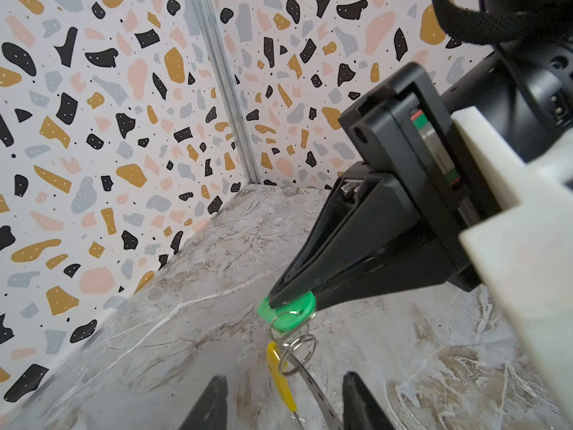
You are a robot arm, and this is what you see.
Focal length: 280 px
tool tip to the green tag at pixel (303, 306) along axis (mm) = 37
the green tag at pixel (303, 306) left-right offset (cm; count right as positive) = 1
